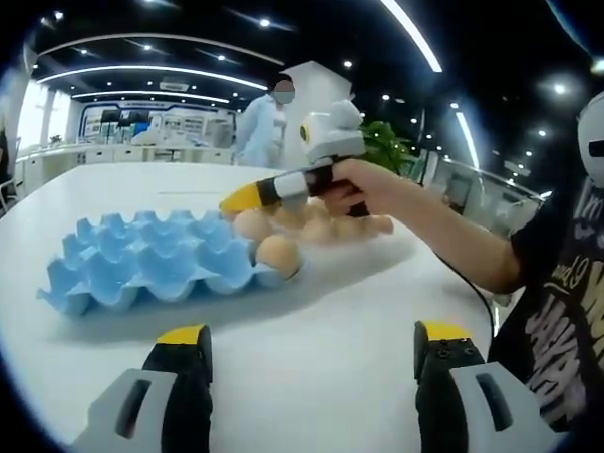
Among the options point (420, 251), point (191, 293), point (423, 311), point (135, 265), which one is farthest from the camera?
point (420, 251)

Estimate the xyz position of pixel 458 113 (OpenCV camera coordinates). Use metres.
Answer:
(3.072, -2.263, 2.922)

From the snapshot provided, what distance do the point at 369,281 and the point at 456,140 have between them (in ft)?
17.949

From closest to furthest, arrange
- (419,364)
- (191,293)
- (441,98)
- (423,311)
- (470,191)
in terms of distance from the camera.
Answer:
(419,364) < (191,293) < (423,311) < (441,98) < (470,191)

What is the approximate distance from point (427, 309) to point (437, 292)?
0.179 ft

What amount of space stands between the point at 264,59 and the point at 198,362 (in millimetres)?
4695

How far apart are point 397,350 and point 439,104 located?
460.5 centimetres

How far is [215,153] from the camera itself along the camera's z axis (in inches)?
98.48

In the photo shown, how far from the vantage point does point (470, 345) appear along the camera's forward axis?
62mm

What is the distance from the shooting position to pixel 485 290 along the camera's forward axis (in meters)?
0.236

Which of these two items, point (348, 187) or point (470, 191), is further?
point (470, 191)

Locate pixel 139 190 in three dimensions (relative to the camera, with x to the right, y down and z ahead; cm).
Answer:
(-37.2, -8.2, 37.8)

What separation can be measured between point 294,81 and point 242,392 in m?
4.150

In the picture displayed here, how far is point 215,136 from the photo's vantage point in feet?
9.946

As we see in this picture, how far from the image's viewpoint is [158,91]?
409.9 cm

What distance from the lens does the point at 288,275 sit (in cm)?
17.0

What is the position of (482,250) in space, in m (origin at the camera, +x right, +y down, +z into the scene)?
(0.235, 0.030, 0.203)

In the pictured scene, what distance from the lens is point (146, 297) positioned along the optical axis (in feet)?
0.421

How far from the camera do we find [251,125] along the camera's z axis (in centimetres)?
160.9

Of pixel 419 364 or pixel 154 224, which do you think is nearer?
pixel 419 364

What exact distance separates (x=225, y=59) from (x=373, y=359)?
4.930 metres

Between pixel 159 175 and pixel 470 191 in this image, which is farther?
pixel 470 191

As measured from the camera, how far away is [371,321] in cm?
16.3
